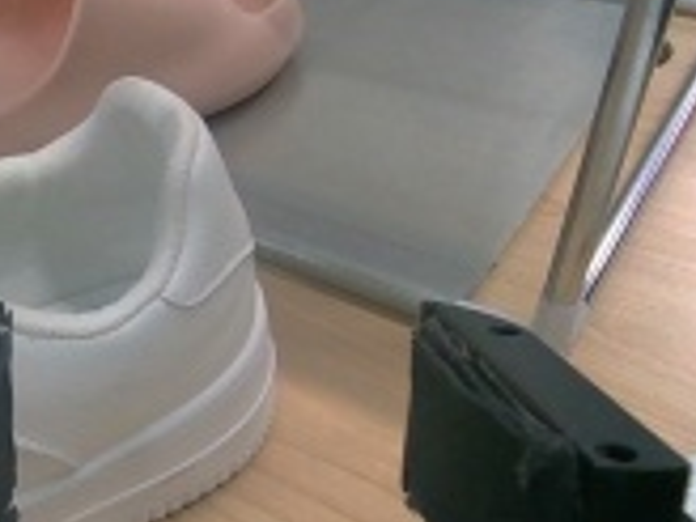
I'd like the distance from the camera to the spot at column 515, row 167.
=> I'd estimate 14.9 inches.
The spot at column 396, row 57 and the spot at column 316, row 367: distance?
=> About 7.7 inches, straight-line.
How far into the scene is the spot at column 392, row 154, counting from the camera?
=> Somewhere near 15.0 inches.
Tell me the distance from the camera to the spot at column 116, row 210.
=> 9.7 inches, roughly.
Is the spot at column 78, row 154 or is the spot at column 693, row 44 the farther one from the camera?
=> The spot at column 693, row 44, it's more distant.
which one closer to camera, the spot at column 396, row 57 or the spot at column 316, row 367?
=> The spot at column 316, row 367 is closer to the camera.
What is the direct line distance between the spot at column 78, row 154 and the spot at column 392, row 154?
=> 6.5 inches or so.
